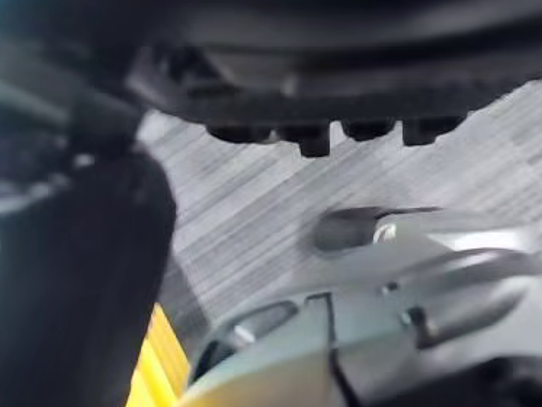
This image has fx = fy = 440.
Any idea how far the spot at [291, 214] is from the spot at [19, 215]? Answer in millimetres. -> approximately 621 millimeters
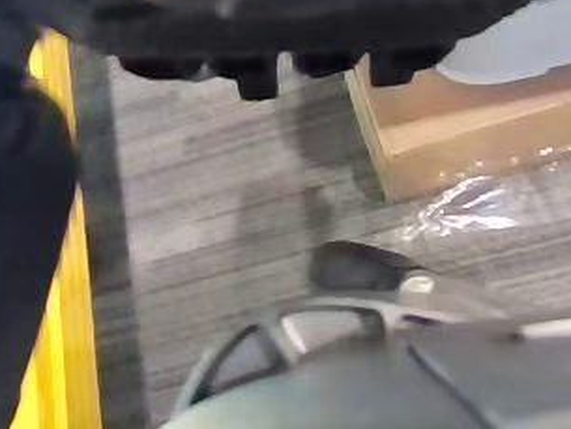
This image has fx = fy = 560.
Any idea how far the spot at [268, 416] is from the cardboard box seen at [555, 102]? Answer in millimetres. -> approximately 389 millimeters
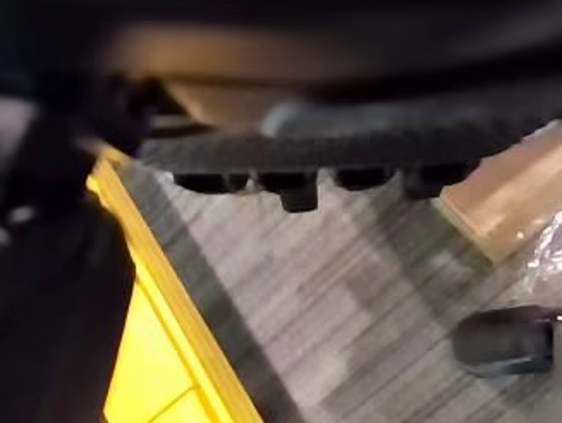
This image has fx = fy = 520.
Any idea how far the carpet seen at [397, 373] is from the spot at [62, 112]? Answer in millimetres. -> approximately 643 millimeters
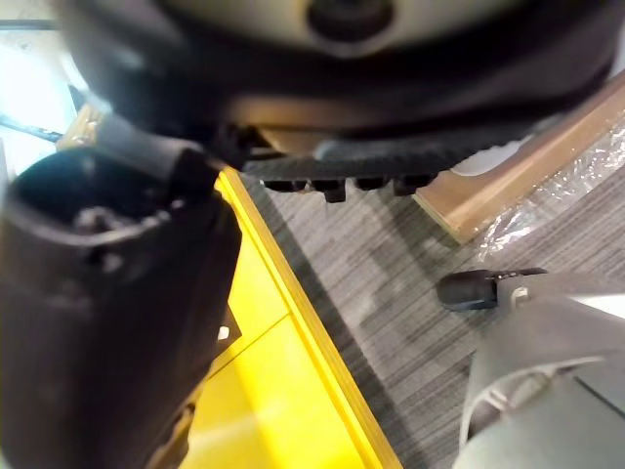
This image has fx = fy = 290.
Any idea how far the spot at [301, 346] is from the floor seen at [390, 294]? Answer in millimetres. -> approximately 265 millimeters
